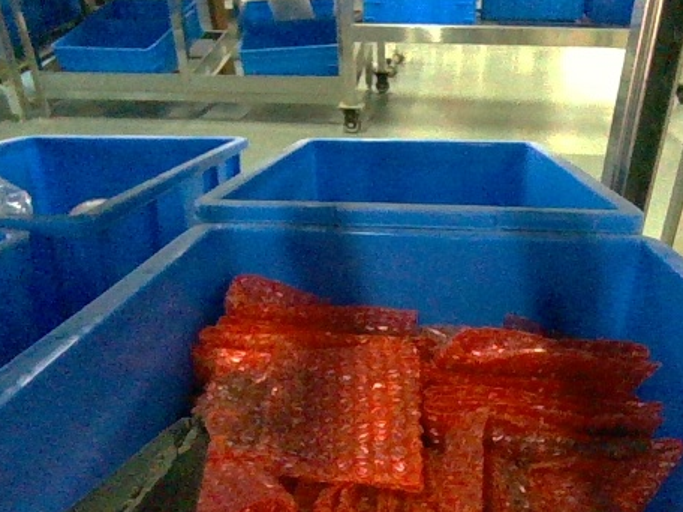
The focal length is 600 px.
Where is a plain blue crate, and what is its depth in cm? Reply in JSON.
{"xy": [328, 181], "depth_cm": 91.9}
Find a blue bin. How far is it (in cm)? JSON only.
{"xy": [48, 427], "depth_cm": 25.5}
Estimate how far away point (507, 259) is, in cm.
47.1
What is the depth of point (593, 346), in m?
0.394
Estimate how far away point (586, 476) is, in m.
0.352
